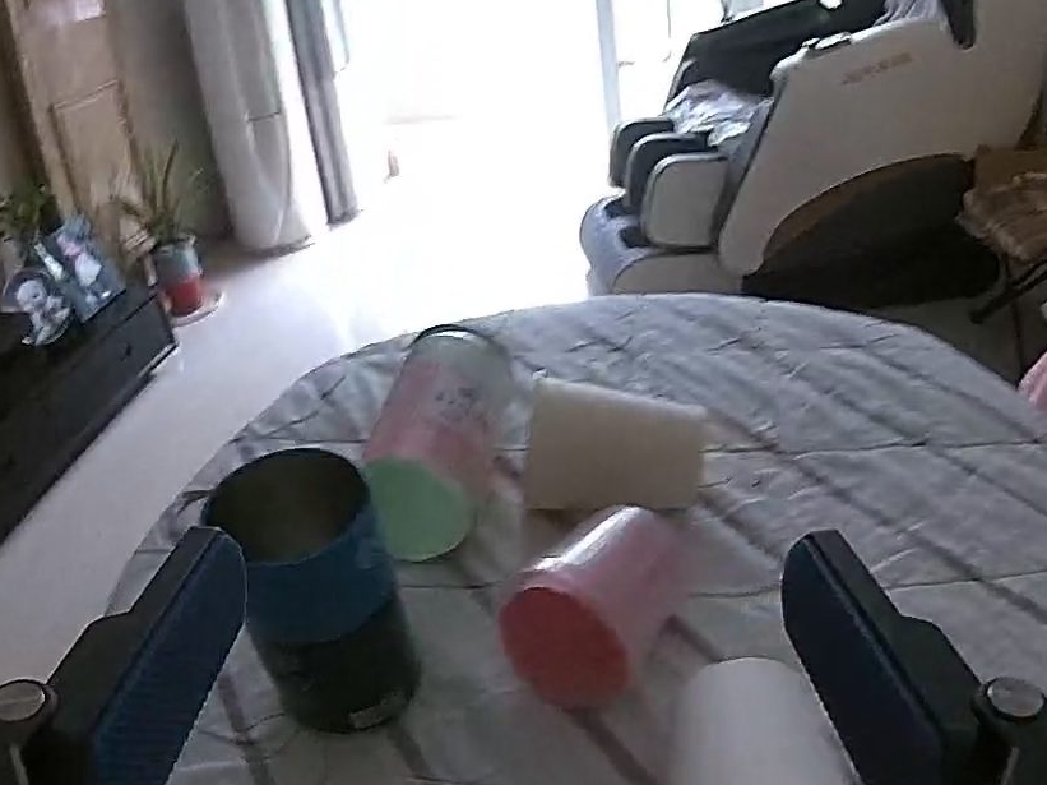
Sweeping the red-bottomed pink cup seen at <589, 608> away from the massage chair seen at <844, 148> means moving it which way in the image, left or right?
Left
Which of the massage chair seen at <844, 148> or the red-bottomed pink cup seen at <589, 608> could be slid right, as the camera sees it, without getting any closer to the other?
The massage chair
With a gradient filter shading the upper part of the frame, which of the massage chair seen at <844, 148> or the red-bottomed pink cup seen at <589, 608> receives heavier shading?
The massage chair
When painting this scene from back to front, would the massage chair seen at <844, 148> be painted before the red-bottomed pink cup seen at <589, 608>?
Yes
